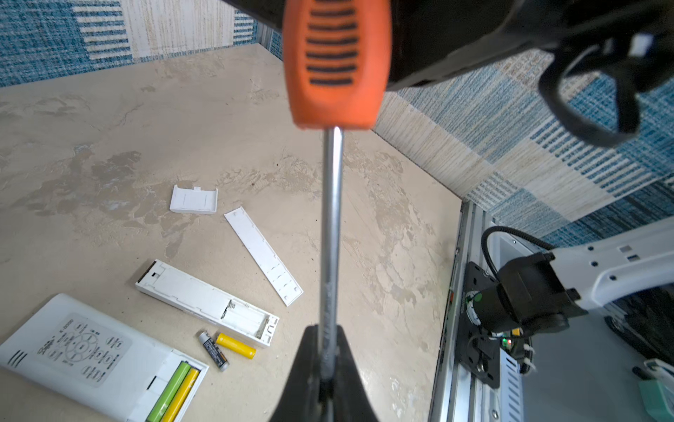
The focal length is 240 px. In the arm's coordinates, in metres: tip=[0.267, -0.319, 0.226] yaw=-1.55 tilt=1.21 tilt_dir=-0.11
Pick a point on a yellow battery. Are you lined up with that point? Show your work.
Yellow battery: pixel (225, 341)
Spot straight below the gripper: (252, 393)
Error right in the image ~ -0.037 m
Error up in the image ~ 0.039 m
Image right, in the arm's axes = (cos(yaw), sin(yaw)) = (cos(-1.55), sin(-1.55)) = (0.021, -1.000)
Image up, in the arm's axes = (-sin(yaw), cos(yaw)) = (1.000, 0.021)
Move = error right * image right + error up * image up = -0.037 * (0.021, -1.000) + 0.039 * (1.000, 0.021) = (0.038, 0.038) m
New position = tip + move = (0.267, -0.319) + (0.038, 0.038) = (0.305, -0.281) m
Distance to move = sqrt(0.038**2 + 0.038**2) = 0.054 m
Lined up (within 0.02 m)? 0.054 >= 0.02, so no
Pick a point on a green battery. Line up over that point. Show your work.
Green battery: pixel (162, 403)
Spot straight below the gripper: (252, 393)
Error right in the image ~ -0.078 m
Error up in the image ~ -0.009 m
Image right, in the arm's axes = (cos(yaw), sin(yaw)) = (cos(-1.55), sin(-1.55)) = (0.021, -1.000)
Image up, in the arm's axes = (-sin(yaw), cos(yaw)) = (1.000, 0.021)
Move = error right * image right + error up * image up = -0.078 * (0.021, -1.000) + (-0.009) * (1.000, 0.021) = (-0.011, 0.078) m
New position = tip + move = (0.267, -0.319) + (-0.011, 0.078) = (0.256, -0.241) m
Distance to move = sqrt((-0.011)**2 + 0.078**2) = 0.079 m
Lined up to begin with (within 0.02 m)? 0.079 >= 0.02, so no
